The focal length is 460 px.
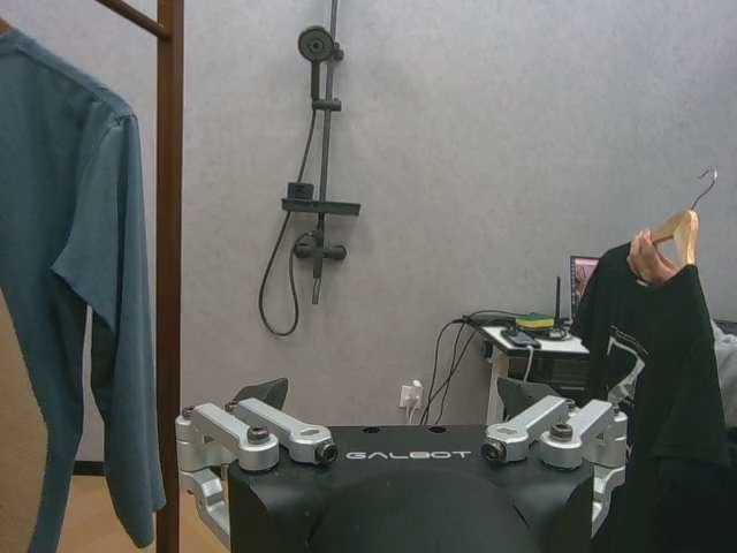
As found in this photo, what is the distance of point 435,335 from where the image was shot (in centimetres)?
181.0

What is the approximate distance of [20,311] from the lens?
2.017ft

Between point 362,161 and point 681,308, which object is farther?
point 362,161

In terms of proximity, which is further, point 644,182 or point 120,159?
point 644,182

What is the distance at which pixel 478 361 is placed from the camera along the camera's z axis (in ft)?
5.910

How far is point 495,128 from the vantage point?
1.725 meters

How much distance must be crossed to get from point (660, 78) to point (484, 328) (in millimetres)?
1218

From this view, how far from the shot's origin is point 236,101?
5.483 feet

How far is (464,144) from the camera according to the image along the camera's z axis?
1.728 metres

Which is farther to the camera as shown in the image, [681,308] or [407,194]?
[407,194]

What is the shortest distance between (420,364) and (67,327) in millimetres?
1360

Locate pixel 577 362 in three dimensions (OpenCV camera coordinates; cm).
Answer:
(61.2, 23.5, 133.4)

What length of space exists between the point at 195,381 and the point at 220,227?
61.8cm

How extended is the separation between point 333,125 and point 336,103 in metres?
0.096

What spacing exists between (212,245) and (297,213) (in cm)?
34.8

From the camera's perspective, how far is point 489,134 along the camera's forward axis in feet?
5.666

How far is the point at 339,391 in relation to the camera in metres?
1.820

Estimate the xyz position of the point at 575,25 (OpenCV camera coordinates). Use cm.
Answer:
(77.2, -96.7, 169.1)

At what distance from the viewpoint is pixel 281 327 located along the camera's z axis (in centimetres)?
177.7

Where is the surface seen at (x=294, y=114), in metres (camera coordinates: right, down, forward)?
(-0.283, -0.626, 1.686)

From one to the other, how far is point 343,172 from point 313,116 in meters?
0.227
